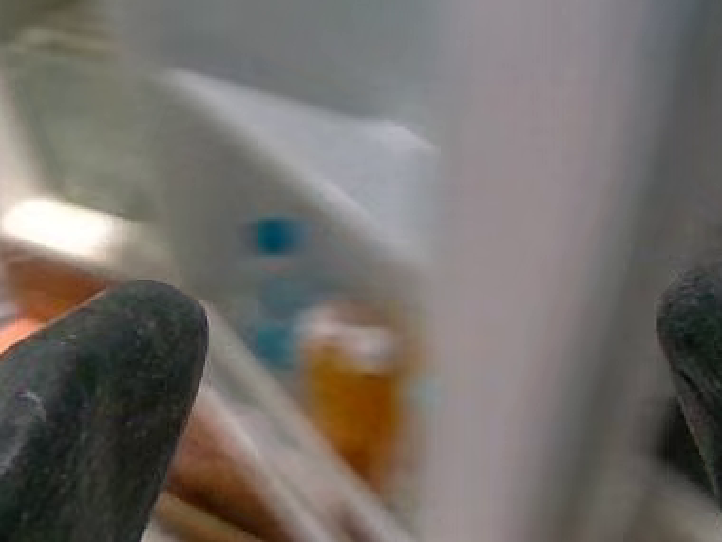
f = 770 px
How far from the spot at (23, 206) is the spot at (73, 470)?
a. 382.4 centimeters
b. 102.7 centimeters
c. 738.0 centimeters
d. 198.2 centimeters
b. 102.7 centimeters
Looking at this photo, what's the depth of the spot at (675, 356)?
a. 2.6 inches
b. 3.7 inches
b. 3.7 inches
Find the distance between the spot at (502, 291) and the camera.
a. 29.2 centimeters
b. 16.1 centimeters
a. 29.2 centimeters
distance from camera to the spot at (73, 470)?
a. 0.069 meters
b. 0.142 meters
a. 0.069 meters
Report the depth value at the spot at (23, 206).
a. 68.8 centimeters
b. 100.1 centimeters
b. 100.1 centimeters
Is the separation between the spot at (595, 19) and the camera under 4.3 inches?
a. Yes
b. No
b. No
